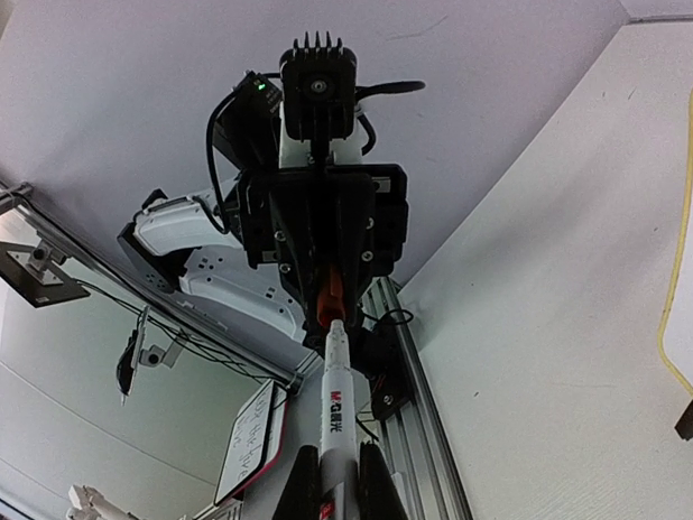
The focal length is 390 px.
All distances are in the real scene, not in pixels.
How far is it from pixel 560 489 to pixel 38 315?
1.608 m

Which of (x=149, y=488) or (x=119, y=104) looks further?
(x=149, y=488)

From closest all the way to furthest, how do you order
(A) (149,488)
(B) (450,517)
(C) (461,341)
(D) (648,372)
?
1. (D) (648,372)
2. (B) (450,517)
3. (C) (461,341)
4. (A) (149,488)

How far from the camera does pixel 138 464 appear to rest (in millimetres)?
1458

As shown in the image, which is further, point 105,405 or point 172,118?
point 105,405

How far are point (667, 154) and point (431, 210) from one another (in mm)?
416

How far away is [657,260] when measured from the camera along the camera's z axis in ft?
0.969

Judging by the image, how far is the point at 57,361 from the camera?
121.4 cm

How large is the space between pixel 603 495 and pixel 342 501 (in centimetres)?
28.6

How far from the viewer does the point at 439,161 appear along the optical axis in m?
0.646

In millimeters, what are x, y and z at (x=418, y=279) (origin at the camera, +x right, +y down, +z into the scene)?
(129, 35, 682)

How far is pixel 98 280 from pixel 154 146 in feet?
1.171

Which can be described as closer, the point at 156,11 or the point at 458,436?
the point at 458,436

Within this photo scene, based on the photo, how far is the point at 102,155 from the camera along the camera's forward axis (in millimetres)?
590

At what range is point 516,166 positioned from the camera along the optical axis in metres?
0.610

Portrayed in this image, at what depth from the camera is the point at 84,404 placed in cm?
130.3

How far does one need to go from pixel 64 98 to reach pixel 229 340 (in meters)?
0.585

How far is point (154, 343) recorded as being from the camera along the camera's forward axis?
798 mm

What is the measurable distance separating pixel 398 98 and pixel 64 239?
68.2 centimetres

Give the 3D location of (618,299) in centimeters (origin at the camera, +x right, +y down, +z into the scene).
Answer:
(27.2, 3.9, 31.9)

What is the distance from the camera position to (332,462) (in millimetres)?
88

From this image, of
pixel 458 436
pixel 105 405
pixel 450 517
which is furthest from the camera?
pixel 105 405

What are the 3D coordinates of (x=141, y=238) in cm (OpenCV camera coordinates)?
(-25.6, -2.8, 43.8)
